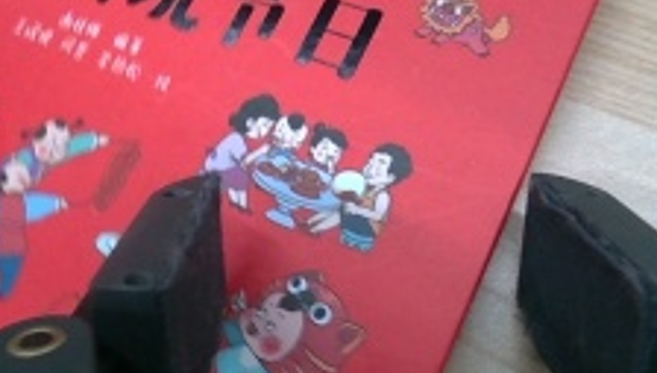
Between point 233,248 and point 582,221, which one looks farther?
point 233,248

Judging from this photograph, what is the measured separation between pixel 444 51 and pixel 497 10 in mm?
11

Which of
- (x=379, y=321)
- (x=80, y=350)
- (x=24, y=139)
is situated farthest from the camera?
(x=24, y=139)

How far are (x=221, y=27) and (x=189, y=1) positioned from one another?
0.058 ft

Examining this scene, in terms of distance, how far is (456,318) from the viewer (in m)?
0.095

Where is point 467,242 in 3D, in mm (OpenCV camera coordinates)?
(21, 8, 96)

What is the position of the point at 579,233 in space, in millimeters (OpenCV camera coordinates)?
(30, 6, 77)

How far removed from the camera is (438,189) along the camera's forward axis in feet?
0.323

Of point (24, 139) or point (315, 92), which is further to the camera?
point (24, 139)

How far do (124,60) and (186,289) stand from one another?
0.215 ft

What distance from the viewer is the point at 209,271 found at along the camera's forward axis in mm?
87

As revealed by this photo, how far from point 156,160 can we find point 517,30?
6.4 centimetres

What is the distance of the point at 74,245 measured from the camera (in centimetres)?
10.6

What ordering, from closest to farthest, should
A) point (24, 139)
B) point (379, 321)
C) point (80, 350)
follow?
1. point (80, 350)
2. point (379, 321)
3. point (24, 139)

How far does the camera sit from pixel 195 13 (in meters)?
0.131

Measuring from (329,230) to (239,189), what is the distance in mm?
17

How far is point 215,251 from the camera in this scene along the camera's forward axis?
91 mm

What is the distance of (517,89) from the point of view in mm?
102

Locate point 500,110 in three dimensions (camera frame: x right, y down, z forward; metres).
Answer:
(0.027, -0.012, 0.100)

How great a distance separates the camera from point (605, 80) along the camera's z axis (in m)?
0.118

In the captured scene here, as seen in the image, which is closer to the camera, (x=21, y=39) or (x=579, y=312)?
(x=579, y=312)

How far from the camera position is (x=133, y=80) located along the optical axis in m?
0.118

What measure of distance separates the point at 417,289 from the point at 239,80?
0.048m
